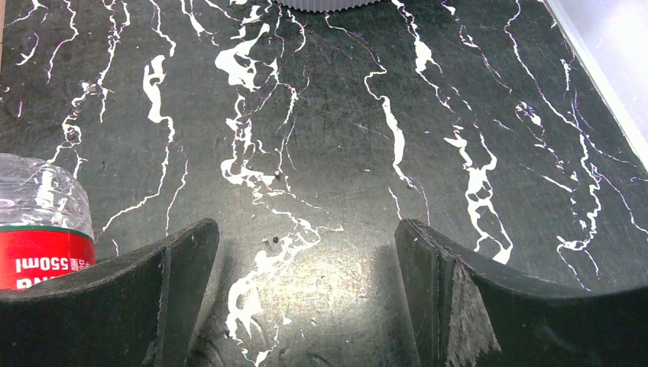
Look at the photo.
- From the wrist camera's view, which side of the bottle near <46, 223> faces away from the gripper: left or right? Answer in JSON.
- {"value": "left"}
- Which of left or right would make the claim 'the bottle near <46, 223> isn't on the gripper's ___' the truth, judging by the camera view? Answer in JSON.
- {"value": "right"}
